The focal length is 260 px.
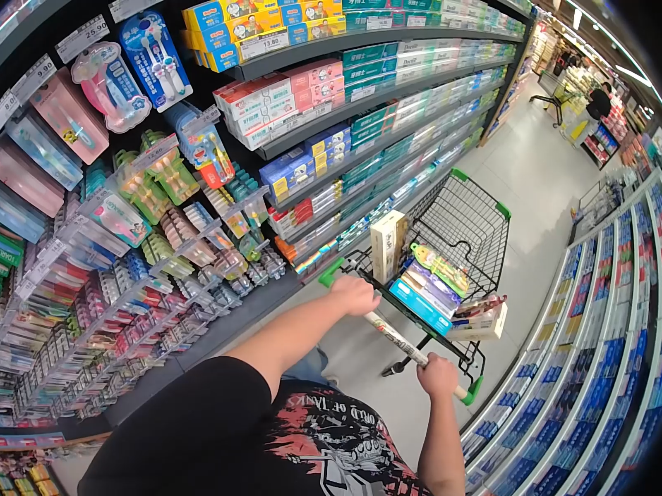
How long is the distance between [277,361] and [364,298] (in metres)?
0.28

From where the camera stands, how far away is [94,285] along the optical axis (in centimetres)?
56.9

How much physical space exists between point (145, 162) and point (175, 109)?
6.99 inches

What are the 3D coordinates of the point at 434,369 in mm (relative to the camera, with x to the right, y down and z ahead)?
(242, 273, 502)

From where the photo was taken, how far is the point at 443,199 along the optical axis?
1.16 m

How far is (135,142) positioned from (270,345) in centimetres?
53.4

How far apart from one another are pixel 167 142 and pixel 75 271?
582 mm

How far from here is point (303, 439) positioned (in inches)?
8.64

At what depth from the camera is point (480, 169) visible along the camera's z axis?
1874mm

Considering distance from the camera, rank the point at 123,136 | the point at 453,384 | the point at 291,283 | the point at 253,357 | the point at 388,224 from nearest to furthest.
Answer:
the point at 253,357 < the point at 123,136 < the point at 453,384 < the point at 388,224 < the point at 291,283

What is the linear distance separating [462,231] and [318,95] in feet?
3.21

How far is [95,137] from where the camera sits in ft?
0.92

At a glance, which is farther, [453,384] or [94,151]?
[453,384]

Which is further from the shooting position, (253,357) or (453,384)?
(453,384)

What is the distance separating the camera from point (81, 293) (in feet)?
1.78

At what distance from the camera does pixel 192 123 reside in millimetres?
377

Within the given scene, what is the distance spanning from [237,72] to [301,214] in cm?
61.2

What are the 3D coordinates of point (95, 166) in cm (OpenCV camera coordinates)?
(-54.3, -20.4, 38.1)

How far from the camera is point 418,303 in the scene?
663mm

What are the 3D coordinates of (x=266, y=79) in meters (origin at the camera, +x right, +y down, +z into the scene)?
(-0.131, -0.373, 0.455)

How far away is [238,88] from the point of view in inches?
17.29

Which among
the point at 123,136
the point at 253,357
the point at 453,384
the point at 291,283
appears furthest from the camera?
the point at 291,283
